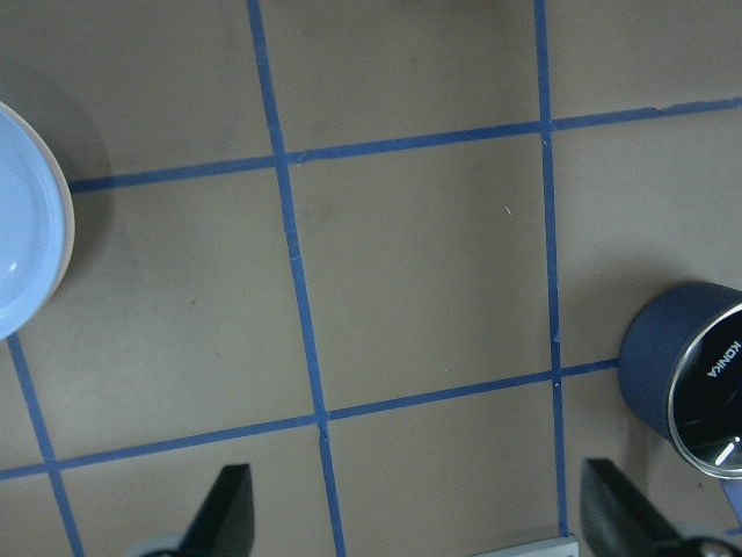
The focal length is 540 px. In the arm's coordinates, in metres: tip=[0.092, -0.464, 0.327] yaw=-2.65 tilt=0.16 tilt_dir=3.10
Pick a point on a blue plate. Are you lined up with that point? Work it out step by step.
Blue plate: at (37, 221)
Where the gripper would land: (335, 279)
Error right in the picture ≈ -0.240 m
Error up in the picture ≈ 0.060 m
Picture right, in the arm's axes = (cos(yaw), sin(yaw)) = (cos(-2.65), sin(-2.65)) = (-0.882, -0.472)
Picture up, in the arm's axes = (-sin(yaw), cos(yaw)) = (0.472, -0.882)
Move = error right × picture right + error up × picture up = -0.240 × (-0.882, -0.472) + 0.060 × (0.472, -0.882) = (0.240, 0.060) m
Goal = tip + move = (0.092, -0.464) + (0.240, 0.060) = (0.332, -0.404) m
Distance to move = √(0.240² + 0.060²) = 0.247 m
Lined up (within 0.02 m)? 0.247 ≥ 0.02, so no
